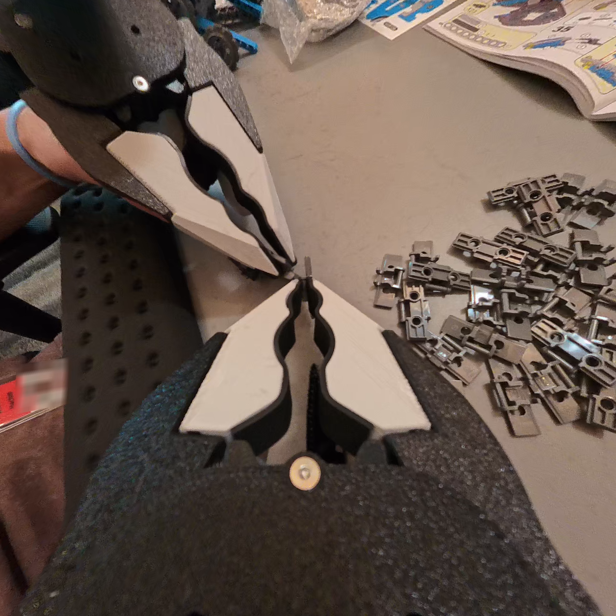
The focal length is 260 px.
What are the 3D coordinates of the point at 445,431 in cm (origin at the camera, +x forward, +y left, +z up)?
(6.3, -3.4, -3.0)

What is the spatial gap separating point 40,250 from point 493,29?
1.700ft

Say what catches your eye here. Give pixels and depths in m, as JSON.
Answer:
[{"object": "plastic bag", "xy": [316, 20], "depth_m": 0.255}, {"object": "open instruction booklet", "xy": [533, 50], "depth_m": 0.196}, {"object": "single grey track link", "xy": [307, 266], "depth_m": 0.184}, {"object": "black perforated strip", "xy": [110, 316], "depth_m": 0.190}]

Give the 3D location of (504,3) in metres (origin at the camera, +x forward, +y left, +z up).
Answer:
(0.238, -0.182, 0.281)

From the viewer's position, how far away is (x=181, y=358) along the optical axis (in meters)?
0.168

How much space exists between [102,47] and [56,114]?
0.037 m

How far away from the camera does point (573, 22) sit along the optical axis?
7.76 inches

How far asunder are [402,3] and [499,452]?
0.430 m

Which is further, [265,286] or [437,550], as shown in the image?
[265,286]

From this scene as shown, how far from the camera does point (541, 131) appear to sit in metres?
0.185

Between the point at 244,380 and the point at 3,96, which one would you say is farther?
the point at 3,96

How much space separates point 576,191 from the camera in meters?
0.159

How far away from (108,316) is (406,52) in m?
0.357

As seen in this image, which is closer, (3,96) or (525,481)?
(525,481)

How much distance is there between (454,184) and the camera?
187mm

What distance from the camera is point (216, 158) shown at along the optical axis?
145 millimetres

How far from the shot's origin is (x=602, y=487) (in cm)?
11.3

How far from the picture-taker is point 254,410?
0.222 ft
